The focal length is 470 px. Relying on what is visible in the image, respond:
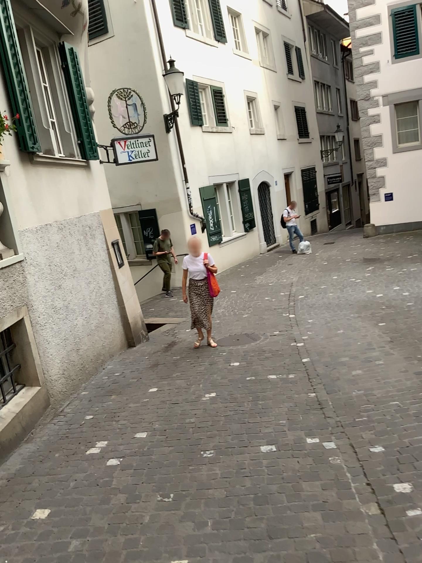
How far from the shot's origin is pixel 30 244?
4.71 meters

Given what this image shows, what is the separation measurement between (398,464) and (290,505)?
0.79 metres

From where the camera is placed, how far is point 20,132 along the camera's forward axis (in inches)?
178

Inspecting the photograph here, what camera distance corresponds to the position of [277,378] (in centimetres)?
489

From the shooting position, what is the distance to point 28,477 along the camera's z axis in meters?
3.31

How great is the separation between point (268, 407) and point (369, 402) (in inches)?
33.8

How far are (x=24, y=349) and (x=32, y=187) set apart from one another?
166 cm

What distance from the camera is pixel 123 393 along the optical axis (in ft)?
16.4

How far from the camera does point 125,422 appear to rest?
4160 millimetres

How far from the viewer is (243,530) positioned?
8.16 feet

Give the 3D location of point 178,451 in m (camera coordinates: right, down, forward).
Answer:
(-0.25, 1.27, 3.48)

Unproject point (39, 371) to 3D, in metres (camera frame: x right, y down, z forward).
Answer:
(-1.64, 0.87, 4.46)

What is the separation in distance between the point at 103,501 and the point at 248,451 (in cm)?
105

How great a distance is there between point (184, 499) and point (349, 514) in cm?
95

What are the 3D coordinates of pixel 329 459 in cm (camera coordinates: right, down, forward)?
(78, 119, 312)

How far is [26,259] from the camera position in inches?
177

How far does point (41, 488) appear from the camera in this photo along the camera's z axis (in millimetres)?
3141
